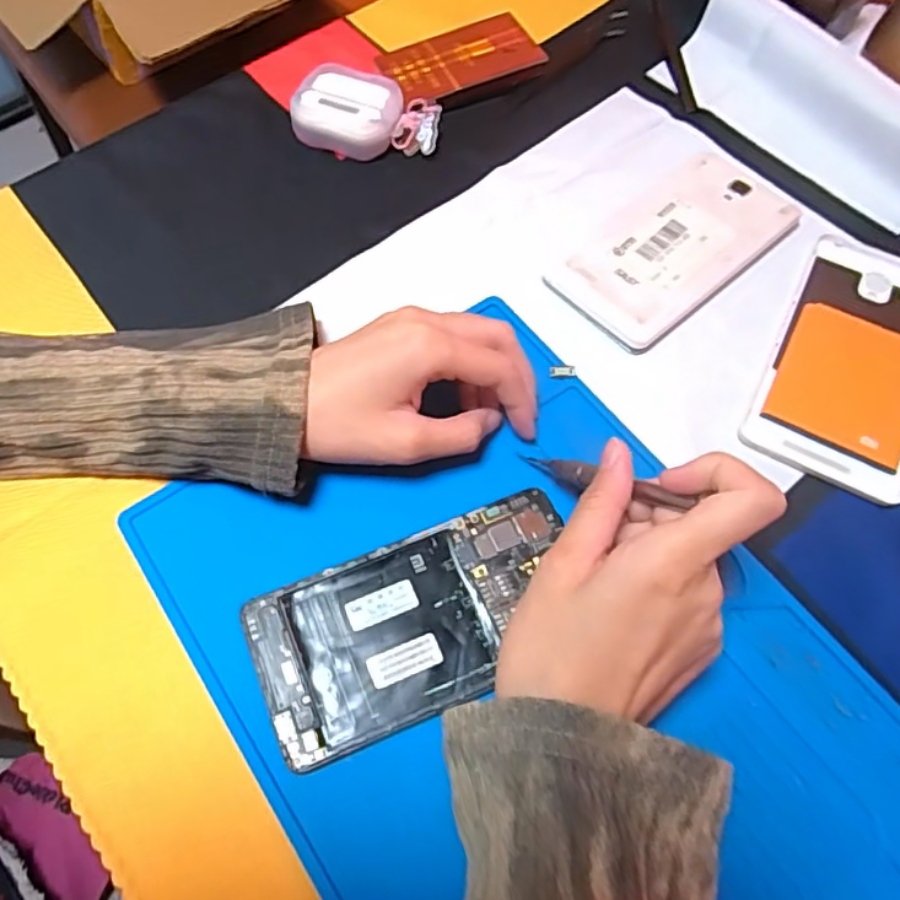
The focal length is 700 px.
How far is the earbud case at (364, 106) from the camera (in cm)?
43.6
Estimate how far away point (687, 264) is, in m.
0.387
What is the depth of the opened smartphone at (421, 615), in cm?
29.9
